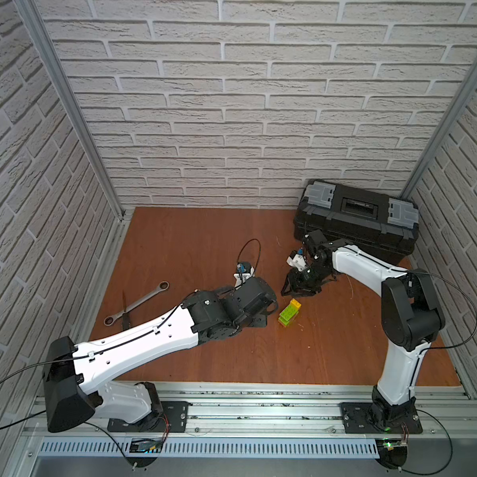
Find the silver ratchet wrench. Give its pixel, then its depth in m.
(115, 317), 0.929 m
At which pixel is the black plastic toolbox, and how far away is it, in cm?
(327, 213), 99.8 cm
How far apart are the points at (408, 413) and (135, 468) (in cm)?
67.1
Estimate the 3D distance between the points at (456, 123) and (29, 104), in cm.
123.7
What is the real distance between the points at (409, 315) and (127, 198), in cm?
109.6
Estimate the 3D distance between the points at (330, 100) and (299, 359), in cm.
80.5
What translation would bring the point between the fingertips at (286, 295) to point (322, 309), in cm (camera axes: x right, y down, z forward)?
12.6, 5.2, 3.6
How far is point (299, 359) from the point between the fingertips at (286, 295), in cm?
19.4
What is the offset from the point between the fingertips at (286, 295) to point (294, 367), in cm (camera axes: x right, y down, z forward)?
1.1, 19.5, -8.0
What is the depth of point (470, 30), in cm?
75.7
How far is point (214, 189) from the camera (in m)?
1.180
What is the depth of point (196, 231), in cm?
118.3
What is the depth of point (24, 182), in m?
0.713
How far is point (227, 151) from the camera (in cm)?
104.6
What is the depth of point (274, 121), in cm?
95.3
